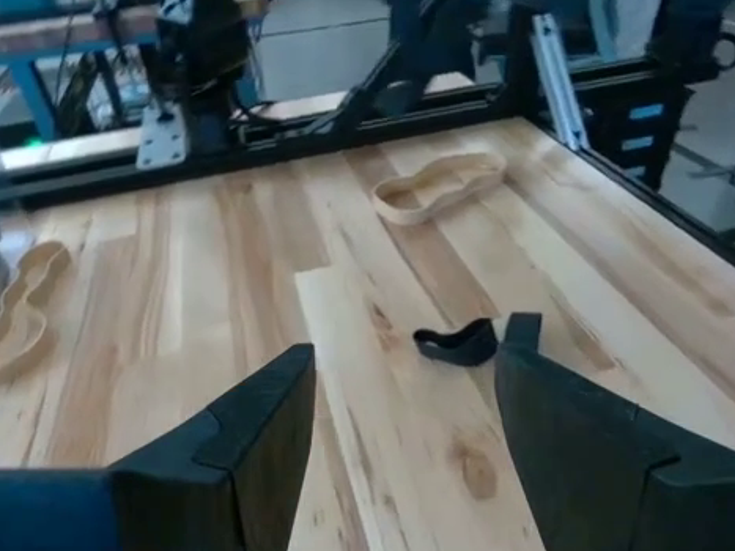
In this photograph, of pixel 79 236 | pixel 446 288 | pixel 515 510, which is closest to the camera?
pixel 515 510

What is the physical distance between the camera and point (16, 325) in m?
0.379

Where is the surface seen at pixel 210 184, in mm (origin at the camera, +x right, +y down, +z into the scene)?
(-166, -95, 538)

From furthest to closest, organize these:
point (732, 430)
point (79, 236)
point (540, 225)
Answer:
point (79, 236) → point (540, 225) → point (732, 430)

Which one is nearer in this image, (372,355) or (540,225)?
(372,355)

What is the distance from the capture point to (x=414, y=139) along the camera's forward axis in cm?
58.7

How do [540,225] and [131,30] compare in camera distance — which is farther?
[131,30]

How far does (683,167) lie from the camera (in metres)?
2.192

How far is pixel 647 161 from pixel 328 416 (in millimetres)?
612

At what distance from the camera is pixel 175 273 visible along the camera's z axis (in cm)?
42.2

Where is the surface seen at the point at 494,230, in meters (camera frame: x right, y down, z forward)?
(0.108, -0.038, 0.435)

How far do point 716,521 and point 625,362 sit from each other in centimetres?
29.5

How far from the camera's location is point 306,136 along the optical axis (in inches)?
22.23

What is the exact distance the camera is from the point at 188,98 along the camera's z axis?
1.675ft

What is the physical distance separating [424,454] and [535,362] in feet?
0.654

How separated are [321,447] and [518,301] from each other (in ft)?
0.573

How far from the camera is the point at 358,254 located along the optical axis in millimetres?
423

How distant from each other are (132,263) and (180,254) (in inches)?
1.57

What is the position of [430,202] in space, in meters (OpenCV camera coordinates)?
(0.059, -0.068, 0.479)

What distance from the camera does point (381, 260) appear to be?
415 mm

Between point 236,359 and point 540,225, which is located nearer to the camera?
point 236,359

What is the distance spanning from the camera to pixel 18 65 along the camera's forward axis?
137.4 cm

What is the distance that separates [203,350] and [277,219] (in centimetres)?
16.4
